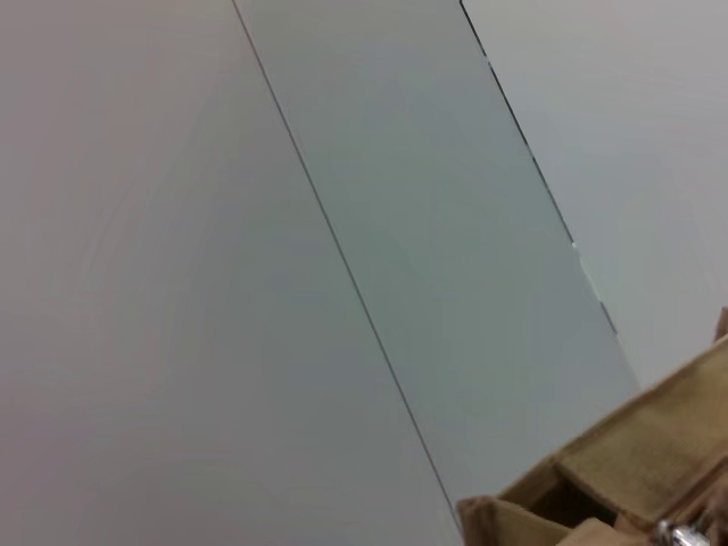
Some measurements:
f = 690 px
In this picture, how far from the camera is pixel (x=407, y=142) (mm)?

697

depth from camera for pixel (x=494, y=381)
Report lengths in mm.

656

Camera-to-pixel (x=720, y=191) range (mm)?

765

